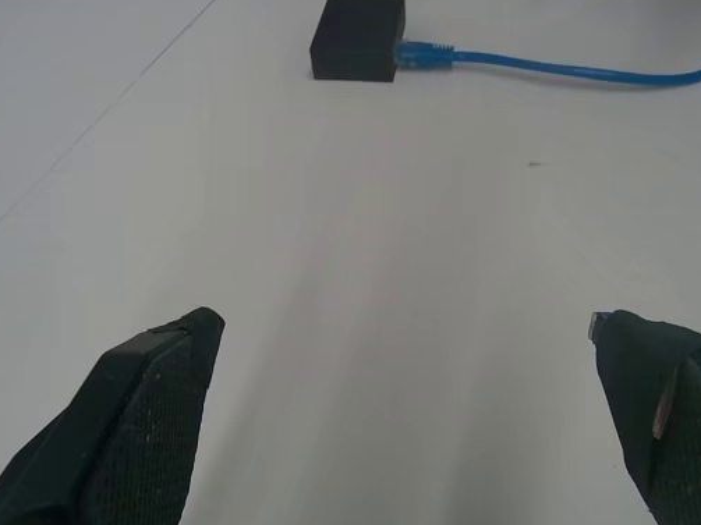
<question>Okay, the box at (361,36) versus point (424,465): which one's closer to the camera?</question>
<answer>point (424,465)</answer>
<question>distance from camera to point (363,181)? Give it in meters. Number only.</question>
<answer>0.239</answer>
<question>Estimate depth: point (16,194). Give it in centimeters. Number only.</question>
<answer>26.6</answer>
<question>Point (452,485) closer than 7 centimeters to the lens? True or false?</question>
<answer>False</answer>
